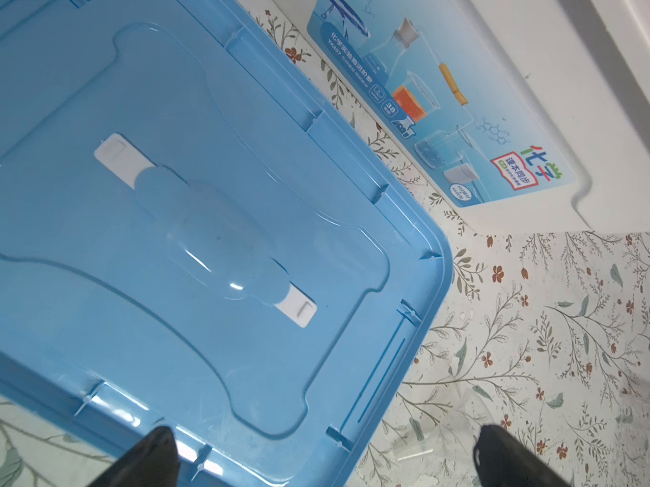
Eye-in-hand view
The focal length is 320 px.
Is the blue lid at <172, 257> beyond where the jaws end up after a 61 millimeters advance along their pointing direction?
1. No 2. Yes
2.
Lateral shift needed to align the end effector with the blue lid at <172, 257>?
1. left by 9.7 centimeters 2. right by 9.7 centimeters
1.
